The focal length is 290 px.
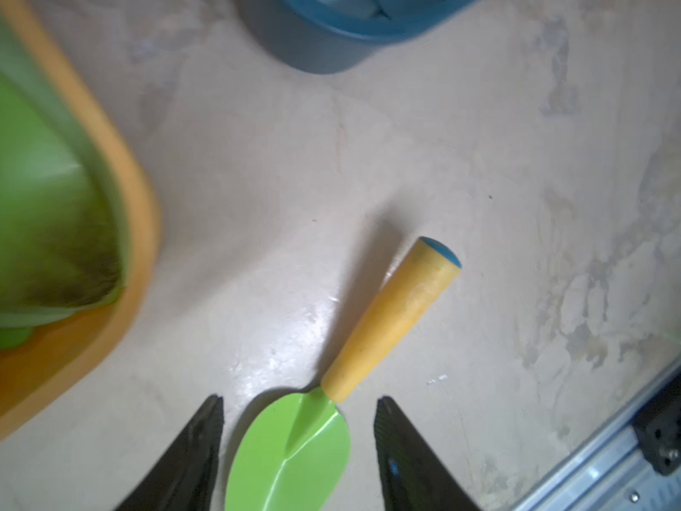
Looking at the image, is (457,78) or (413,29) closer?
(413,29)

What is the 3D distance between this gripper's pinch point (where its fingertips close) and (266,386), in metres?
0.081

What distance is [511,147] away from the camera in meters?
0.194

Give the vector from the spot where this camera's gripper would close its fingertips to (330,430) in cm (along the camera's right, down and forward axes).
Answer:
(0.4, 5.2, 8.2)

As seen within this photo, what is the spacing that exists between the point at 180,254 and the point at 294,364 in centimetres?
8.7

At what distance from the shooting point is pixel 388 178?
169mm

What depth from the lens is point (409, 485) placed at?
2.83 inches

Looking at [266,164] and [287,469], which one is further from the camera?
[287,469]

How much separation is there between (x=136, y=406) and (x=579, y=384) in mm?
322

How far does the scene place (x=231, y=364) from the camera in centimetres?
15.6

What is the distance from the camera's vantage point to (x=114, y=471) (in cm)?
14.8

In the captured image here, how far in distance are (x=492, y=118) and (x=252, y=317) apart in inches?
7.16

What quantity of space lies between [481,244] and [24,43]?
0.221m

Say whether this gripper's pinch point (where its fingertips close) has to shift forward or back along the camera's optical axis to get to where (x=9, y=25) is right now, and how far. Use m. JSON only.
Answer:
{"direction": "back", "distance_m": 0.037}

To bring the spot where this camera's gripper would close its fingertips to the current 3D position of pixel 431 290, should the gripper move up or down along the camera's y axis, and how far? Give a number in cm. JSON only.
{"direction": "up", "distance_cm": 3.3}

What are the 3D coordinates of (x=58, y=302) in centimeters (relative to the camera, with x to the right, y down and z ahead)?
(-11.5, 1.8, 10.5)

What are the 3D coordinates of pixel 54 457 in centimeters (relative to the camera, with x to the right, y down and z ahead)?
(-15.3, 10.2, 13.7)

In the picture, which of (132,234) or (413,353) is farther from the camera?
(413,353)

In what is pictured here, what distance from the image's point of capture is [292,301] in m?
0.162

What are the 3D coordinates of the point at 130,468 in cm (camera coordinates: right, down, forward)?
(-11.9, 11.2, 15.0)

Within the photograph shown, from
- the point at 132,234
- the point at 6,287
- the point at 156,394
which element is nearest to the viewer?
the point at 132,234

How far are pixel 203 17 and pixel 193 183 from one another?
72mm

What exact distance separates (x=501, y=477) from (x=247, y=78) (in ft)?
1.057

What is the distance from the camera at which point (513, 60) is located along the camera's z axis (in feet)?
0.600

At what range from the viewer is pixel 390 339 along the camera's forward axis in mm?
155

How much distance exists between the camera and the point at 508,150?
0.193 metres

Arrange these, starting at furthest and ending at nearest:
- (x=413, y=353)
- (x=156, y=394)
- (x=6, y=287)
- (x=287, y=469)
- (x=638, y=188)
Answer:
(x=638, y=188) > (x=413, y=353) > (x=287, y=469) > (x=156, y=394) > (x=6, y=287)
